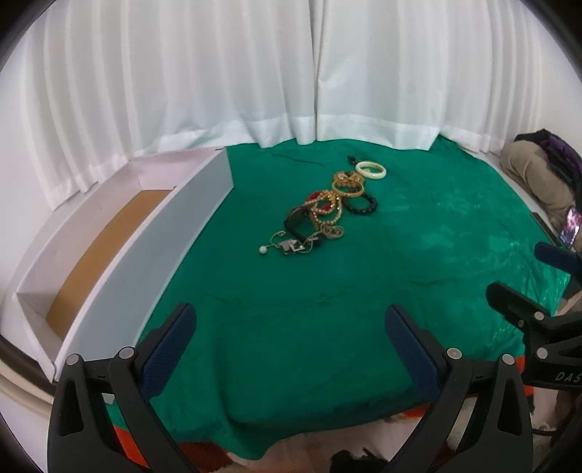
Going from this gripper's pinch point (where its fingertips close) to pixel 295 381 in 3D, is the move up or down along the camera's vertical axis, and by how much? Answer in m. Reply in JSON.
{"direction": "down", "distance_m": 0.111}

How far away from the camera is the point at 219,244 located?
0.36 metres

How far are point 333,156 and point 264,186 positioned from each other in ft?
0.75

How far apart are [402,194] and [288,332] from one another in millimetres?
376

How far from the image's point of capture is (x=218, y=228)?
0.39 m

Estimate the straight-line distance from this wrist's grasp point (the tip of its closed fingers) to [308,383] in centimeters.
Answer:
13.3

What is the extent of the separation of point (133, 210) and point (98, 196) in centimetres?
10.5

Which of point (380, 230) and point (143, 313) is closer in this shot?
point (143, 313)

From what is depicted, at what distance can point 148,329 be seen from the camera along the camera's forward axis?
24.5cm

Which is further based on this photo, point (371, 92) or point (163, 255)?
point (371, 92)

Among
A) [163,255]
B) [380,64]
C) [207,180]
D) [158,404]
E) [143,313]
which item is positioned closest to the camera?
[158,404]

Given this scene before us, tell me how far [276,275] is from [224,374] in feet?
0.49

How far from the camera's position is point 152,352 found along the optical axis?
0.207 ft

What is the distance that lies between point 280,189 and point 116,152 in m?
0.67

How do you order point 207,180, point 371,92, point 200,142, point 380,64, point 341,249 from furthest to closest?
point 200,142, point 371,92, point 380,64, point 207,180, point 341,249

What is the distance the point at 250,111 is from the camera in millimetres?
591

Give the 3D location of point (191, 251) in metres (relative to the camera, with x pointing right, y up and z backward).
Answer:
(-0.164, -0.019, -0.349)

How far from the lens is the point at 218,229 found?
0.39 metres

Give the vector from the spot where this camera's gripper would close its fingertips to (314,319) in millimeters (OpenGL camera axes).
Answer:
(30, -58, -123)

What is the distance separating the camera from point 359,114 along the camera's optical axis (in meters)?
0.63

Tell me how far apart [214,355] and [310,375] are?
110mm

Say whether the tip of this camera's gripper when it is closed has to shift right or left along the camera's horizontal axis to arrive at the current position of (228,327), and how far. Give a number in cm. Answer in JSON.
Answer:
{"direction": "left", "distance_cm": 7.2}

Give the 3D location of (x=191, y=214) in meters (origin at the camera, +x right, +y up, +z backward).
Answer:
(-0.163, 0.043, -0.349)

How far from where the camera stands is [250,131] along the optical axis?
0.65 m

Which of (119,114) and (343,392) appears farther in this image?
(119,114)

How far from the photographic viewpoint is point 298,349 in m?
0.23

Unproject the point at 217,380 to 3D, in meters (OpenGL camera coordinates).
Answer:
(-0.078, -0.151, -0.201)
